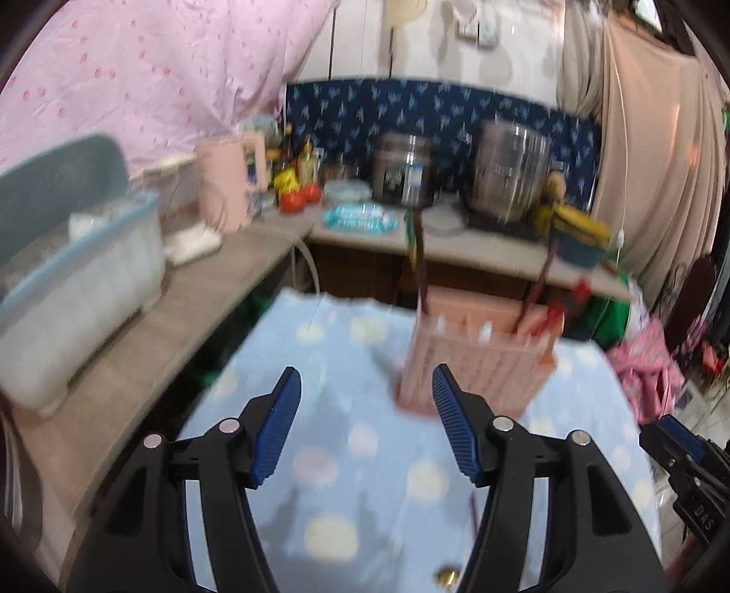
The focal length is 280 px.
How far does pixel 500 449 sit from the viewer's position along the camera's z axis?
6.4 cm

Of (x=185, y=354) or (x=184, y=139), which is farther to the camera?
(x=184, y=139)

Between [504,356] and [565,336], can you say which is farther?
[565,336]

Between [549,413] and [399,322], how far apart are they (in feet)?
0.961

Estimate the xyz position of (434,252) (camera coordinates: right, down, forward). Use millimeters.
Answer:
(174, -110, 685)

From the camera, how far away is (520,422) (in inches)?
12.45

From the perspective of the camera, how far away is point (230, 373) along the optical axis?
1.141ft

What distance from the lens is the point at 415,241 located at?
0.726 feet

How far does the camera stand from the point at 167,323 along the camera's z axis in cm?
35.7

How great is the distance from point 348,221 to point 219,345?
18.46 inches

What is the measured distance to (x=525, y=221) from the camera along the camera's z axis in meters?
0.826

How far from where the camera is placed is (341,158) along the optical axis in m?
1.093

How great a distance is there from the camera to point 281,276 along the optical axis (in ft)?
2.584

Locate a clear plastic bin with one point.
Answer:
(78,283)

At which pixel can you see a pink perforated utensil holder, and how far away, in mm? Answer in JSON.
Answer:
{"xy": [479, 361], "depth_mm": 264}

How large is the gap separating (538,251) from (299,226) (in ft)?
2.428

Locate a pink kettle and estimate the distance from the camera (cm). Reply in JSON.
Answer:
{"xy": [228, 183], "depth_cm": 59.0}

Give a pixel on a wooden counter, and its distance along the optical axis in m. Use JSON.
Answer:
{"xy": [192, 319], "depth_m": 0.372}

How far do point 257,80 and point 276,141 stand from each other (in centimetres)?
31.6

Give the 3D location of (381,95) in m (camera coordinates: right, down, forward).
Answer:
(0.069, -0.844, 0.962)

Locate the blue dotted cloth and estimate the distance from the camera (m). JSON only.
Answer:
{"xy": [365, 456], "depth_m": 0.274}

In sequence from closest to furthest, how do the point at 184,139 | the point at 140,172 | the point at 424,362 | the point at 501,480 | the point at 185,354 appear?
the point at 501,480 < the point at 424,362 < the point at 185,354 < the point at 140,172 < the point at 184,139
